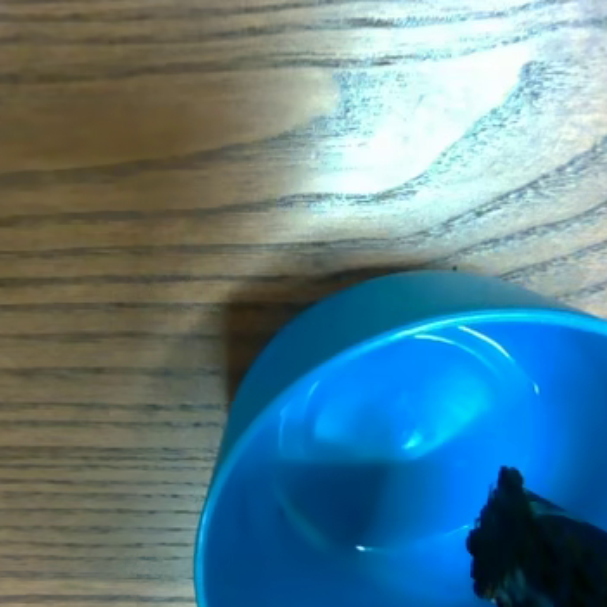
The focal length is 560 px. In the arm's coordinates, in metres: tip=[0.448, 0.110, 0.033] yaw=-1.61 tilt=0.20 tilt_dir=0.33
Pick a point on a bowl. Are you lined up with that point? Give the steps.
Bowl: at (438, 379)
Spot straight below the gripper: (230, 415)
Error right in the image ≈ 0.046 m
Error up in the image ≈ 0.012 m
Image right, in the arm's axes = (cos(yaw), sin(yaw)) = (cos(-1.61), sin(-1.61)) = (-0.039, -0.999)
Image up, in the arm's axes = (-sin(yaw), cos(yaw)) = (0.999, -0.039)
Move = error right × image right + error up × image up = 0.046 × (-0.039, -0.999) + 0.012 × (0.999, -0.039) = (0.010, -0.046) m
Target = tip + move = (0.448, 0.110) + (0.010, -0.046) = (0.458, 0.064) m
Length of the move = √(0.010² + (-0.046)²) = 0.047 m
Lined up (within 0.02 m)? 0.047 ≥ 0.02, so no
